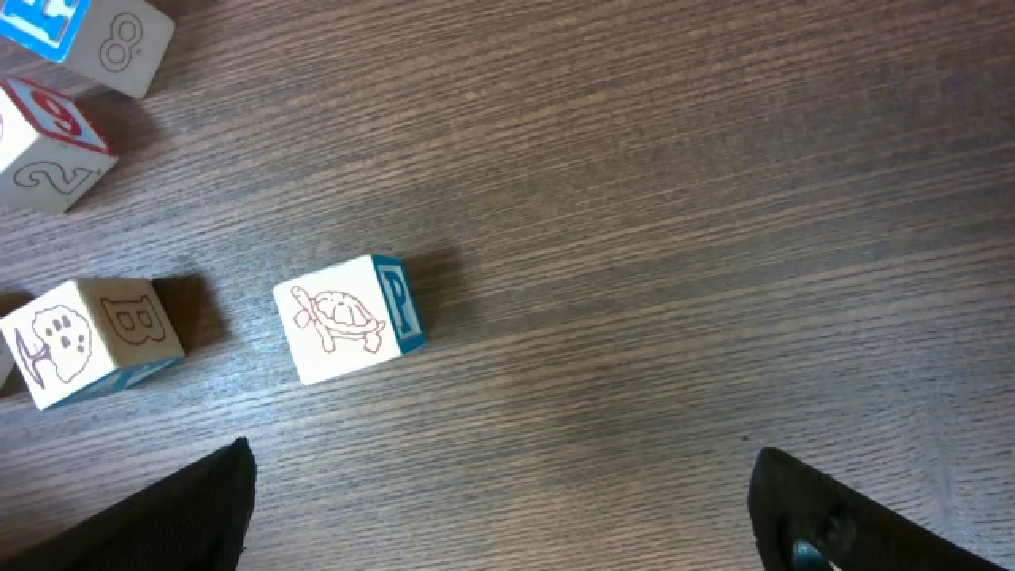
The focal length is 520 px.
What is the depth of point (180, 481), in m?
0.076
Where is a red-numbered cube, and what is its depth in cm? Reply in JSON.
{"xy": [48, 143], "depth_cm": 15.7}
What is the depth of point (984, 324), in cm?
15.5
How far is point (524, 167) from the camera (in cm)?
16.8
